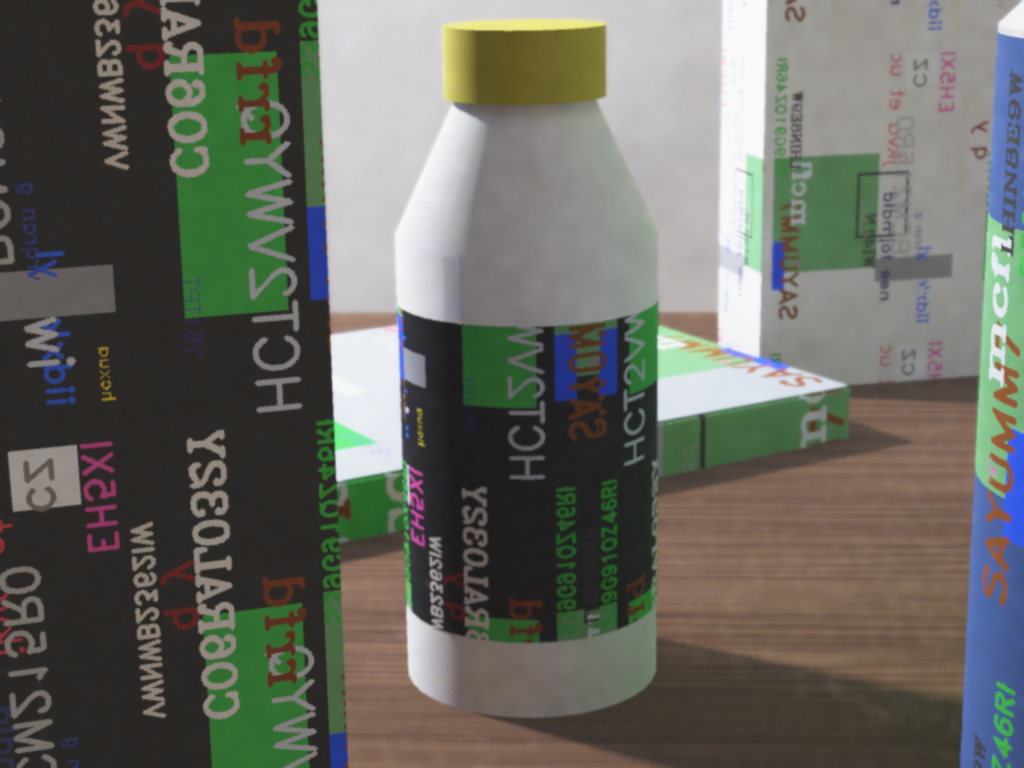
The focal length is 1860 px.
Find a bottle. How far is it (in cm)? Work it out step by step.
Location: (528, 385)
Endpoints: (399, 368), (657, 368)
Apparent size = 657 - 399 = 258 px
Actual size ≈ 4.8 cm
Depth = focal length × actual size / apparent size = 1860 × 4.8 / 258 = 34.6 cm
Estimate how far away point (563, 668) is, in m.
0.34
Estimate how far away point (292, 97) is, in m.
0.19
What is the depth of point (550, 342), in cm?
32.9
